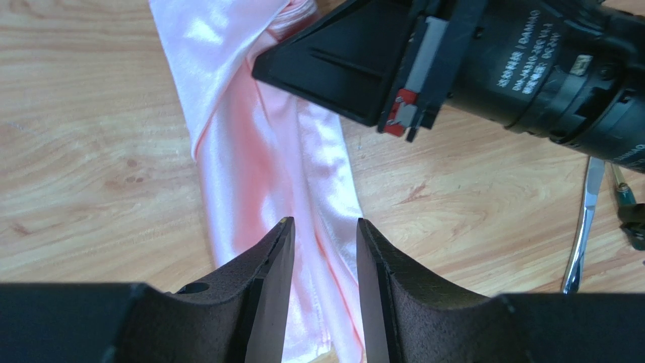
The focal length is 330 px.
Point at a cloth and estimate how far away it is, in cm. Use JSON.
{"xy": [269, 152], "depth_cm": 21.5}
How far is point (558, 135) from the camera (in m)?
0.14
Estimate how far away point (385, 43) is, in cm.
15.5
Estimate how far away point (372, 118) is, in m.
0.15
